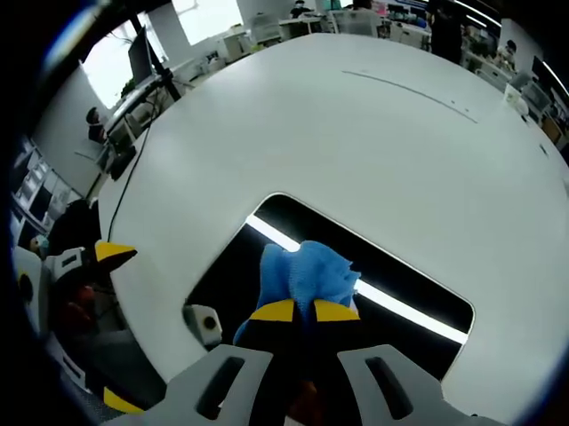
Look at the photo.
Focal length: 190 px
what's the real distance the spot at pixel (329, 141) to the spot at pixel (316, 114)
Roughly is fine.
=> 64 millimeters
Estimate the camera's range to the spot at pixel (324, 150). Roughly is fine.
=> 197 millimeters
Roughly how far is the spot at pixel (324, 150) from the spot at pixel (167, 231) in the actual scene? Roughly is fine.
=> 207 millimeters
Find the distance between the spot at pixel (316, 114) and the camera. Roughly is fine.
=> 231 millimeters
What depth would a depth sensor at the camera report for the spot at pixel (300, 176)? Roughly is fine.
=> 186 millimeters
nearer the camera? the spot at pixel (297, 288) or the spot at pixel (329, 141)
=> the spot at pixel (297, 288)
